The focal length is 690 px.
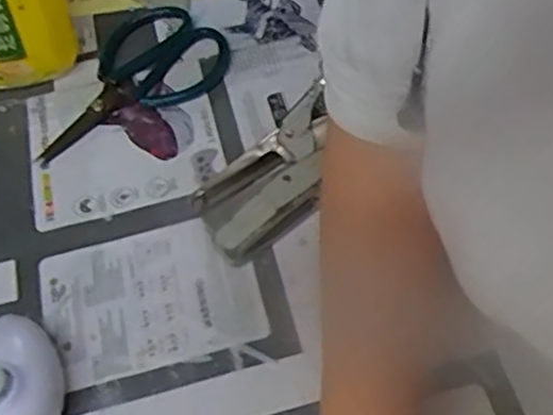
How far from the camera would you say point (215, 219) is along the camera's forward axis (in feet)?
1.408

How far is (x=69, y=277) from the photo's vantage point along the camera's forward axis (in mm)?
435

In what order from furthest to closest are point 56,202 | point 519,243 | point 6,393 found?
point 56,202
point 6,393
point 519,243

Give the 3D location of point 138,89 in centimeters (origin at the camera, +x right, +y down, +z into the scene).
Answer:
(-10.2, -8.8, 51.2)

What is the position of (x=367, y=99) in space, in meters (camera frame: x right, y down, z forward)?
(0.041, -0.049, 0.312)

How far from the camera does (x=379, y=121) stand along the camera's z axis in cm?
31.0

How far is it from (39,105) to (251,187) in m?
0.180

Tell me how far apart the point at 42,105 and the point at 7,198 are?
3.09 inches

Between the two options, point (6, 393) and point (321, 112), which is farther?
point (321, 112)

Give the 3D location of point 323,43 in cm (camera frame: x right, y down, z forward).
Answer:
(2.3, -8.0, 33.3)

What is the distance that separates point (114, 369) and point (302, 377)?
10.8 centimetres

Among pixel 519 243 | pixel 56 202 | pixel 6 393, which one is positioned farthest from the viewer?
pixel 56 202

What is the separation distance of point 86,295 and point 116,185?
7.8cm

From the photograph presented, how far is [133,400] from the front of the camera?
395 millimetres

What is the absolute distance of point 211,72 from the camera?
1.655 feet

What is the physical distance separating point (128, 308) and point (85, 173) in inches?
4.15

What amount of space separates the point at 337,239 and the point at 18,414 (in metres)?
0.187

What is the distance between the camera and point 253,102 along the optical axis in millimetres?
497

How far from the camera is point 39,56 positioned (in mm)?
490

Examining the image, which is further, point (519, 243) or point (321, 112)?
point (321, 112)

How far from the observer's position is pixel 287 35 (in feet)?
1.734

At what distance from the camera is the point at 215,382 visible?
39.7 cm
